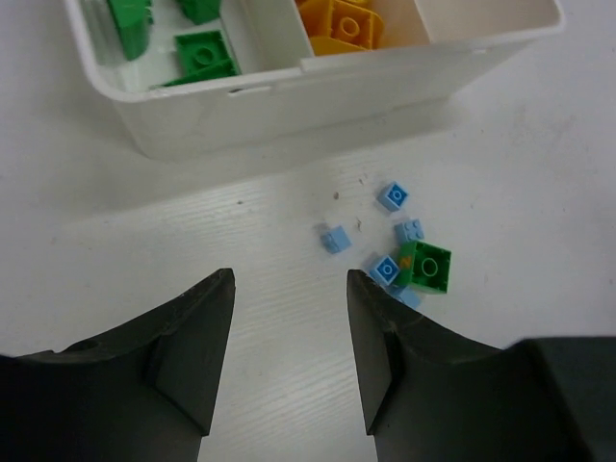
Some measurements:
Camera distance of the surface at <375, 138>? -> The depth is 295 mm.
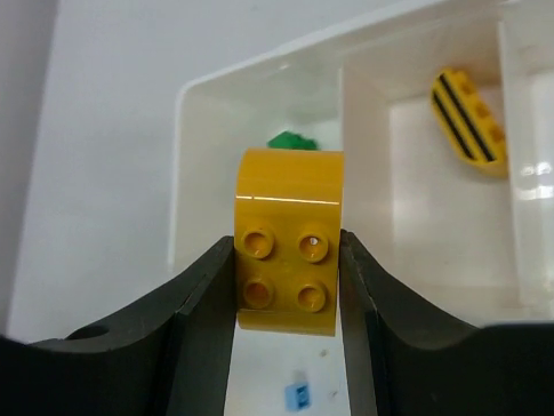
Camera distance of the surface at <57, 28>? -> The depth is 670 mm.
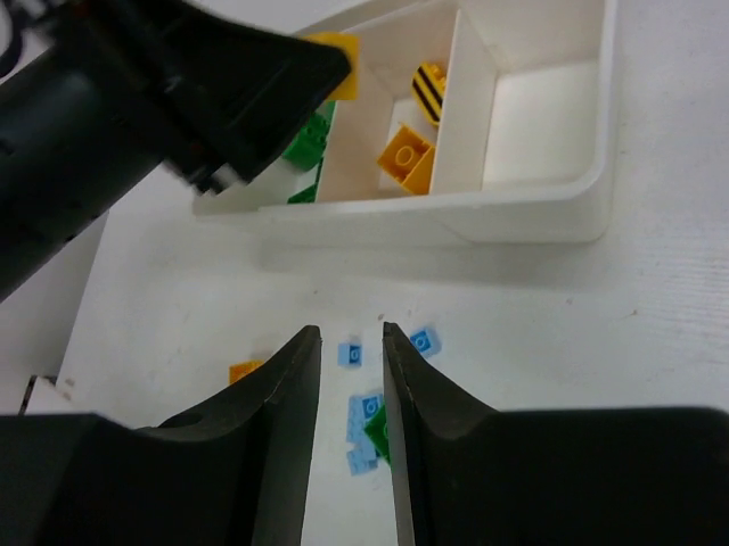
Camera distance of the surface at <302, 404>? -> The depth is 111 mm.
